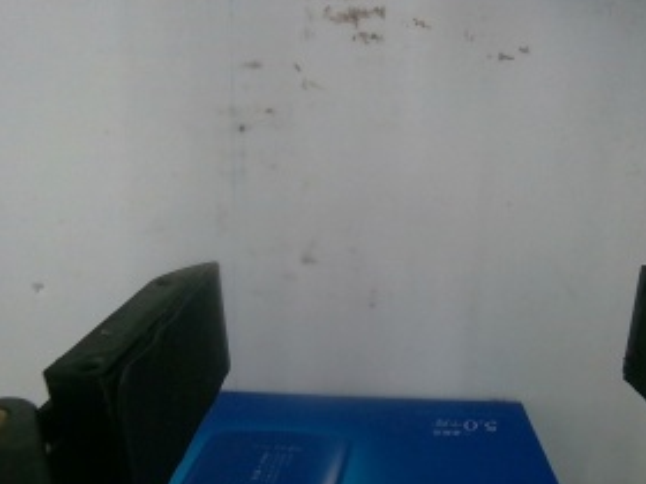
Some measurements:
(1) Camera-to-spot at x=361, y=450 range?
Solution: 22.8 cm
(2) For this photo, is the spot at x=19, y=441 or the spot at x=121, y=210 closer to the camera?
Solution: The spot at x=19, y=441
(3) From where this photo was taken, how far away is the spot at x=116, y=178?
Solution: 28.0 cm
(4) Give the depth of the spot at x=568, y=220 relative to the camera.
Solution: 24.8 cm
